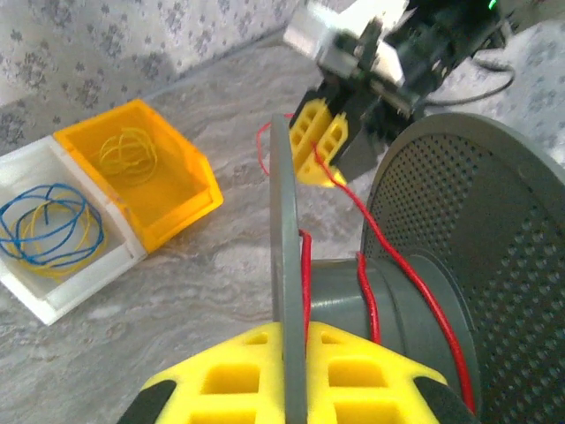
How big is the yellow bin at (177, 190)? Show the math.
Actual span ≈ 18.4 cm
Edge pixels: (103, 114), (191, 223)
Span in pixels = √((191 − 103)² + (223 − 114)²) = 140 px
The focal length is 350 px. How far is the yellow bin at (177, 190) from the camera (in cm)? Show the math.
Depth = focal length × actual span / span in pixels = 350 × 18.4 / 140 = 46.0 cm
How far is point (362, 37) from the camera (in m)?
0.208
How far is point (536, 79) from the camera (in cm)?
63.5
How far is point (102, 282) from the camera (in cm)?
38.1
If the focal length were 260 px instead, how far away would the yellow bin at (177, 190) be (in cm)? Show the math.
Depth = focal length × actual span / span in pixels = 260 × 18.4 / 140 = 34.2 cm
